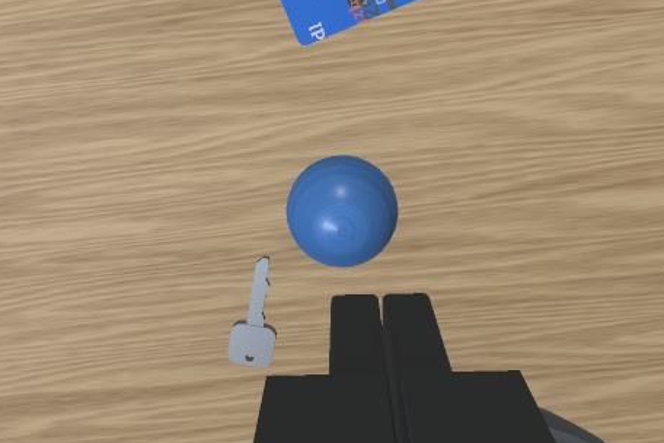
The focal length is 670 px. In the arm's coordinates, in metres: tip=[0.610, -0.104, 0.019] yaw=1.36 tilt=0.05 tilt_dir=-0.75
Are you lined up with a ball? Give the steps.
Ball: pixel (342, 210)
Going straight down, the gripper lands at: (372, 219)
Offset right in the image ≈ -0.010 m
Offset up in the image ≈ 0.005 m
Image right, in the arm's axes = (cos(yaw), sin(yaw)) = (cos(1.36), sin(1.36)) = (0.209, 0.978)
Image up, in the arm's axes = (-sin(yaw), cos(yaw)) = (-0.978, 0.209)
Move = offset right × image right + offset up × image up = -0.010 × (0.209, 0.978) + 0.005 × (-0.978, 0.209) = (-0.007, -0.009) m
Target = tip + move = (0.610, -0.104) + (-0.007, -0.009) = (0.603, -0.113) m
Distance to move = √((-0.007)² + (-0.009)²) = 0.011 m
Lined up (within 0.02 m)? 0.011 < 0.02, so yes
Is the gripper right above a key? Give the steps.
Key: pixel (254, 328)
Going straight down, the gripper lands at: (372, 219)
Offset right in the image ≈ -0.051 m
Offset up in the image ≈ -0.062 m
Image right, in the arm's axes = (cos(yaw), sin(yaw)) = (cos(1.36), sin(1.36)) = (0.209, 0.978)
Image up, in the arm's axes = (-sin(yaw), cos(yaw)) = (-0.978, 0.209)
Move = offset right × image right + offset up × image up = -0.051 × (0.209, 0.978) + (-0.062) × (-0.978, 0.209) = (0.050, -0.063) m
Target = tip + move = (0.610, -0.104) + (0.050, -0.063) = (0.660, -0.167) m
Distance to move = √(0.050² + (-0.063)²) = 0.080 m
Lined up (within 0.02 m)? 0.080 ≥ 0.02, so no
